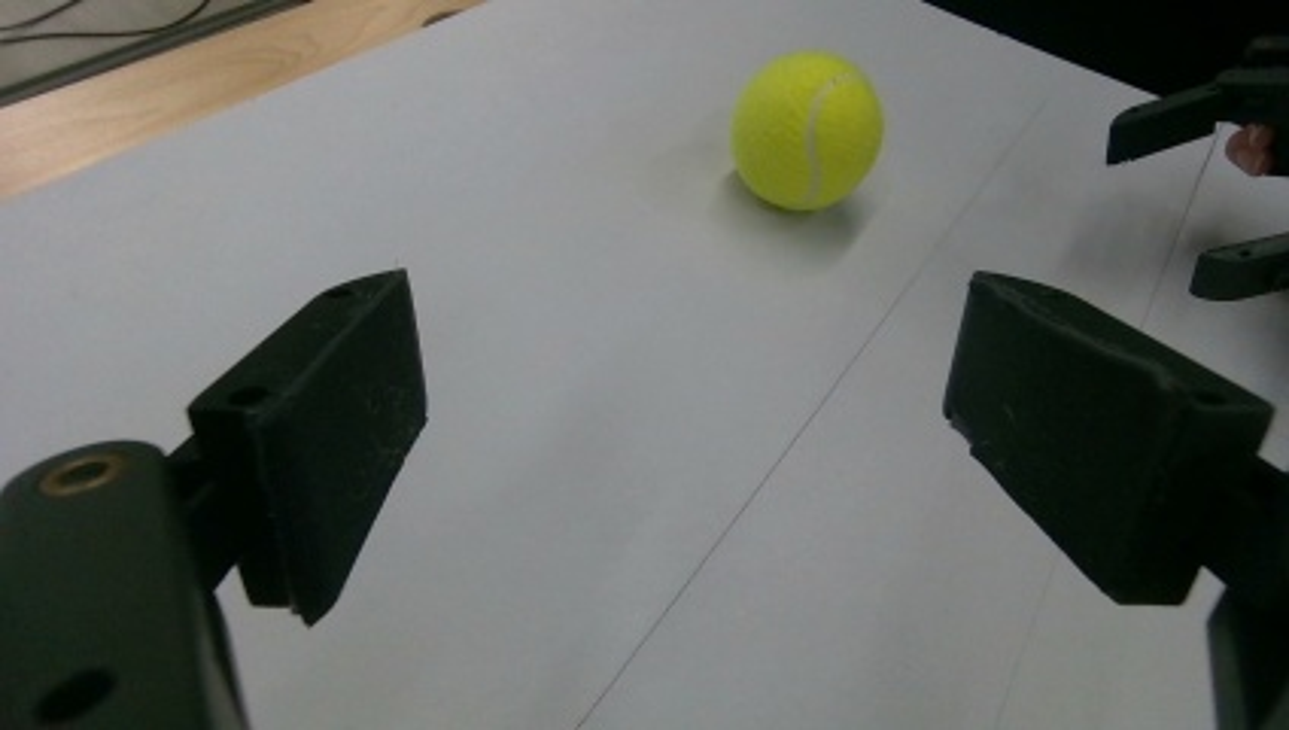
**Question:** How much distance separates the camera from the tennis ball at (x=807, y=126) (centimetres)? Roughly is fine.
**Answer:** 27 centimetres

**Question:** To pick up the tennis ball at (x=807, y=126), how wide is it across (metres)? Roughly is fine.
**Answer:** 0.06 metres

